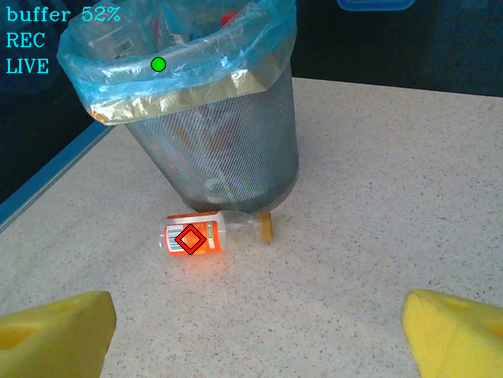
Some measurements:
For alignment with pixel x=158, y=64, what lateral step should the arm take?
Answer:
The side offset from the fingertips to pixel x=158, y=64 works out to 8.3 cm to the left.
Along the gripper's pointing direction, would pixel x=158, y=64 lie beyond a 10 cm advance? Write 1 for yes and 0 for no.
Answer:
1
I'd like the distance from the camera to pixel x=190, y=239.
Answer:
The camera's distance to pixel x=190, y=239 comes out to 41.7 cm.
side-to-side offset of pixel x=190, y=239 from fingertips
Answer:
The side offset from the fingertips to pixel x=190, y=239 works out to 8.7 cm to the left.
